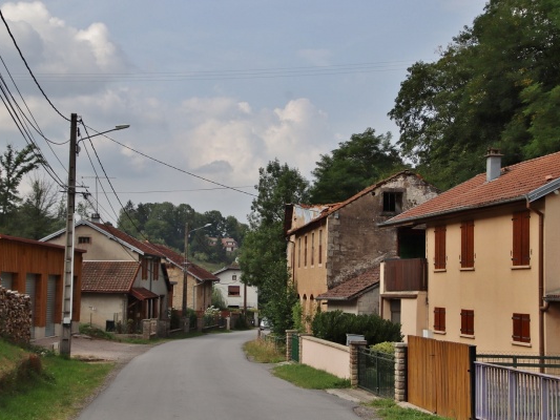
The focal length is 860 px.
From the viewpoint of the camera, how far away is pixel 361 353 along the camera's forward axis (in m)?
22.1

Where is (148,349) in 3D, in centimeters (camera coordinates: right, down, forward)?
(-659, 698, 4289)

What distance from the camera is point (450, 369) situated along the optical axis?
1618 centimetres

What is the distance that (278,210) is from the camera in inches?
2741

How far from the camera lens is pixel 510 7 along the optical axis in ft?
159

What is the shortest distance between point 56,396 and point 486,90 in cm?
3529

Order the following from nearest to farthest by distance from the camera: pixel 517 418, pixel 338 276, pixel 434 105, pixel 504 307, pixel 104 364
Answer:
pixel 517 418 → pixel 504 307 → pixel 104 364 → pixel 338 276 → pixel 434 105

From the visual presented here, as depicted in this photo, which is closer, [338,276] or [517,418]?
[517,418]

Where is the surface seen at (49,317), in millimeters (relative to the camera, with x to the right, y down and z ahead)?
(-10348, 4844, 38450)

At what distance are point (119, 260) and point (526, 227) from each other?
36.4 meters

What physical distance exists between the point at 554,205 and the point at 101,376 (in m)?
14.0

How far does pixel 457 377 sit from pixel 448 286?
43.1 ft

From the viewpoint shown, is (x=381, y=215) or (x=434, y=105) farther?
(x=434, y=105)

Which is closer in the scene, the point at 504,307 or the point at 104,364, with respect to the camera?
the point at 504,307

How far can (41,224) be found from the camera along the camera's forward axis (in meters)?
78.1

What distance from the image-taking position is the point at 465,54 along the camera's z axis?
53.8 m

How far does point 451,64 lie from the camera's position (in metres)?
57.3

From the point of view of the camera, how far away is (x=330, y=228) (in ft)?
129

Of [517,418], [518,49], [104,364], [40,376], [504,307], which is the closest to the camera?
[517,418]

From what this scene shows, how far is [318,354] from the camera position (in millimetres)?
27627

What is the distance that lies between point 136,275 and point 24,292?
63.5ft

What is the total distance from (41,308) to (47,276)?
1.46 metres

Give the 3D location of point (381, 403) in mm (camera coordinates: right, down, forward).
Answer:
(2212, 4207, 18567)
